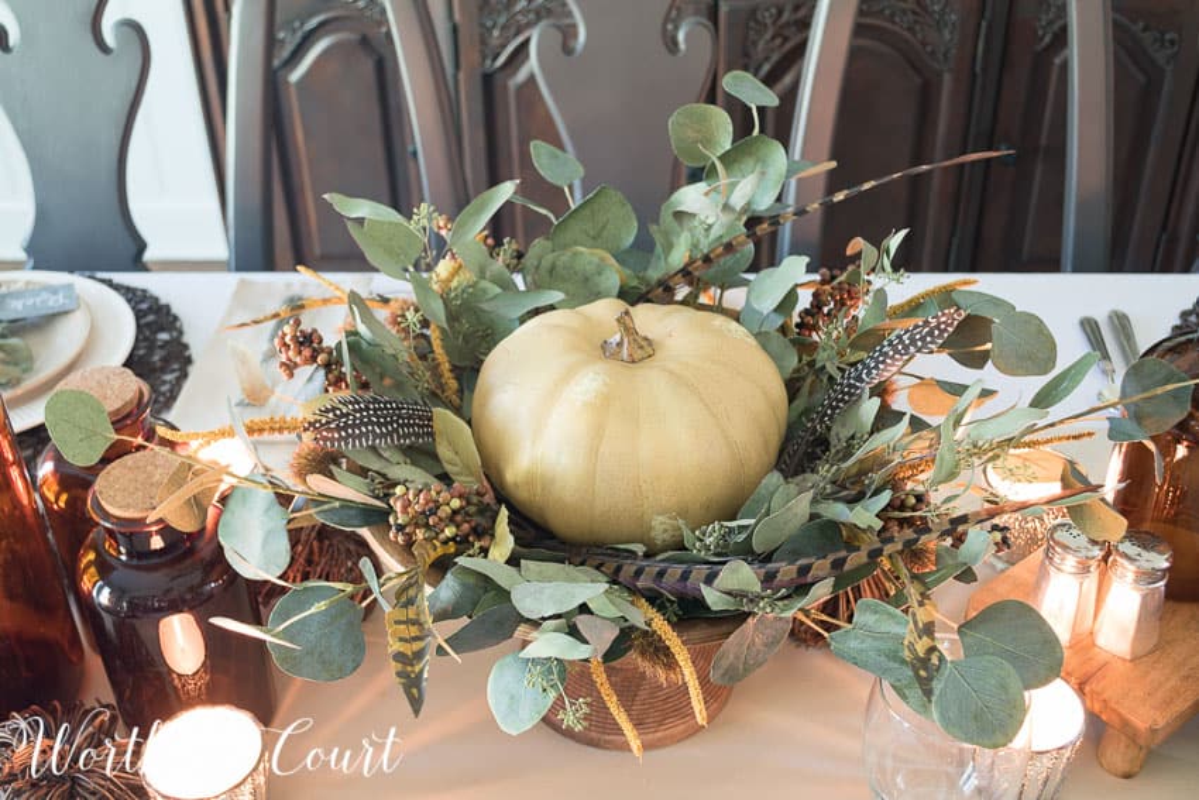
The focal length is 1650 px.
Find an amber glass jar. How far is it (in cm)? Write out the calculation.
Pixel: (164, 603)
Edges: (110, 464), (206, 701)
Size in pixels = sqrt((206 - 110)^2 + (701 - 464)^2) = 256 px
True size: about 16.2 cm
Distance = focal length * true size / size in pixels = 1650 * 16.2 / 256 = 104.4 cm
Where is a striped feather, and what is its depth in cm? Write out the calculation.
Pixel: (780, 220)
Edges: (639, 297), (1009, 150)
Size in pixels = sqrt((1009 - 639)^2 + (297 - 150)^2) = 398 px
True size: about 29.0 cm
Distance = focal length * true size / size in pixels = 1650 * 29.0 / 398 = 120.2 cm
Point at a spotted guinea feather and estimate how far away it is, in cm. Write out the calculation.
Pixel: (872, 376)
Edges: (779, 457), (958, 308)
Size in pixels = sqrt((958 - 779)^2 + (457 - 308)^2) = 233 px
True size: about 14.9 cm
Distance = focal length * true size / size in pixels = 1650 * 14.9 / 233 = 105.5 cm
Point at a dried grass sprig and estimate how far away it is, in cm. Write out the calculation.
Pixel: (230, 433)
Edges: (158, 436), (302, 423)
Size in pixels = sqrt((302 - 158)^2 + (436 - 423)^2) = 145 px
True size: about 9.2 cm
Distance = focal length * true size / size in pixels = 1650 * 9.2 / 145 = 104.7 cm
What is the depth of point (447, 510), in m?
0.989
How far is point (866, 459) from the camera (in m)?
1.057
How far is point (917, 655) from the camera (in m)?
0.934
